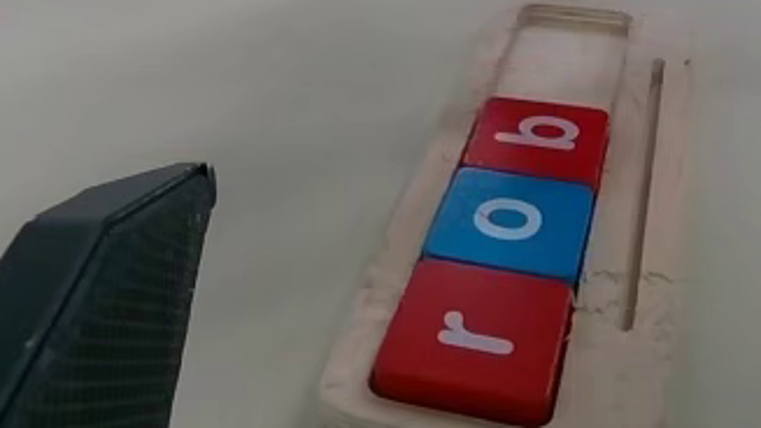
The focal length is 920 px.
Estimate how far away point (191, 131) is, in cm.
27.4
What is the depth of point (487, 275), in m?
0.200
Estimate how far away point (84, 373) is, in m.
0.068
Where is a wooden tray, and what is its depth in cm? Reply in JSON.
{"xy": [578, 56], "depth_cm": 29.5}
